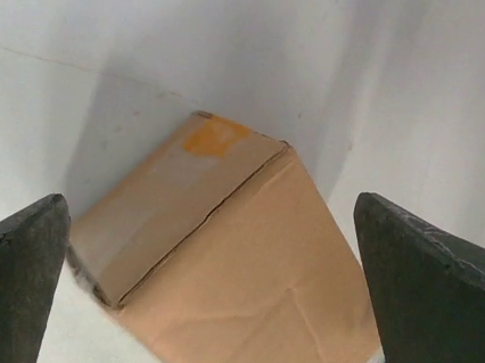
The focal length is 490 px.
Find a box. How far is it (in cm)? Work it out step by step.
Pixel: (213, 260)
Edge pixels: (156, 355), (324, 203)
Apparent size = √((324 − 156)² + (355 − 203)²) = 227 px
Physical size ≈ 11.4 cm
Depth = focal length × physical size ÷ apparent size = 490 × 11.4 ÷ 227 = 24.6 cm
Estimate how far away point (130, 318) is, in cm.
21.8
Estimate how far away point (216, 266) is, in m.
0.234
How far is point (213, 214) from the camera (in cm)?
23.1
